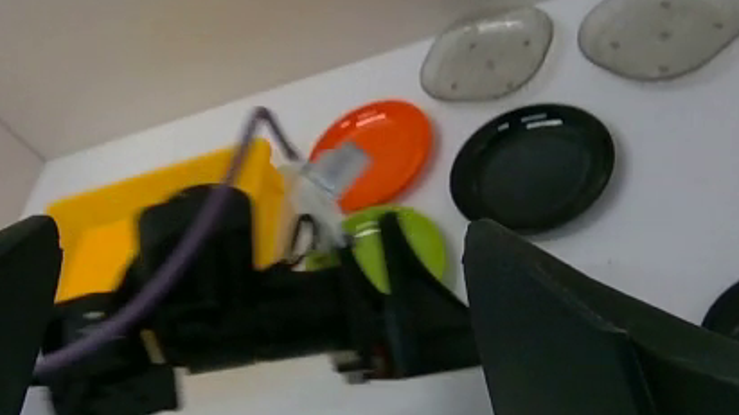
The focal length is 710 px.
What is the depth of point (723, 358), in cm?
7.5
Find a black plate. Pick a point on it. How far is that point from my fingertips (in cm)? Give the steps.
Where the fingertips would meet: pixel (257, 235), depth: about 14.9 cm
Black plate: pixel (534, 166), depth: about 66.0 cm
Forward = object depth - fingertip depth = 66.0 - 14.9 = 51.1 cm
Right of the fingertips: about 23.9 cm
Down from the fingertips: about 0.1 cm
Distance = sqrt(forward^2 + right^2 + down^2) = sqrt(51.1^2 + 23.9^2 + 0.1^2) = 56.4 cm
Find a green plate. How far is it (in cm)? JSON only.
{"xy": [432, 243], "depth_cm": 66.1}
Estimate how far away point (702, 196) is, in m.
0.562
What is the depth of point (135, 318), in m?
0.394
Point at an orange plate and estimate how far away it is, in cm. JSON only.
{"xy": [391, 132], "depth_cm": 79.0}
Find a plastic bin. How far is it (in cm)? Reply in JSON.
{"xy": [96, 221], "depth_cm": 97.7}
